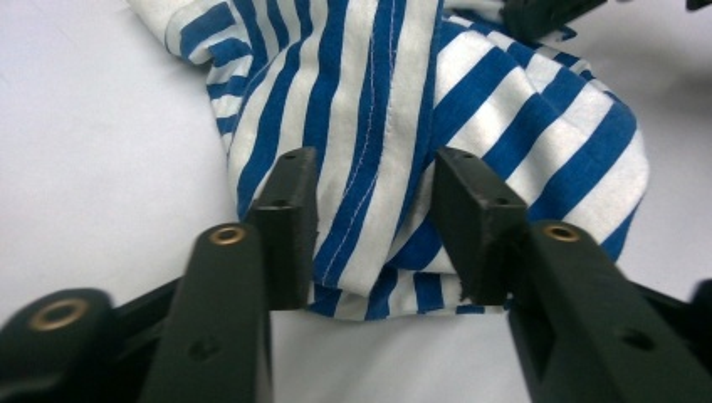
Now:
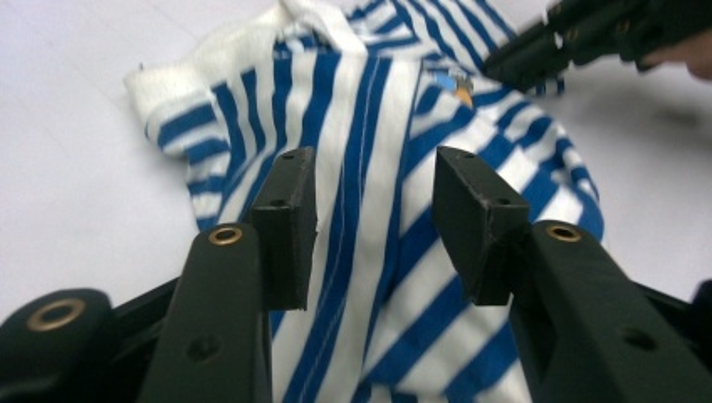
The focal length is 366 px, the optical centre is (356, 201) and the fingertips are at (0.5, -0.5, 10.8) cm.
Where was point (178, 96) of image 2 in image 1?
[191, 2]
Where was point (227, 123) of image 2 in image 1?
[245, 23]
